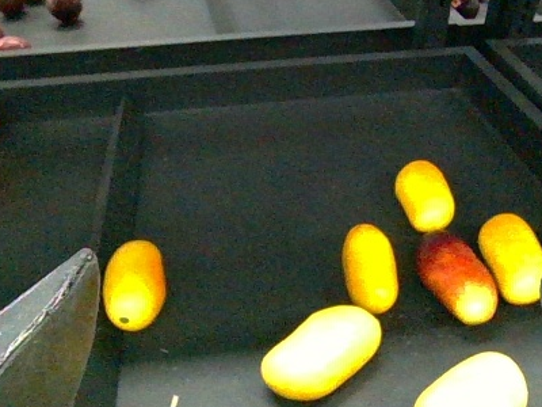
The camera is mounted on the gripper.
jaw tip to the smooth yellow oblong mangoes at pixel x=321, y=352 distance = 42.9 cm
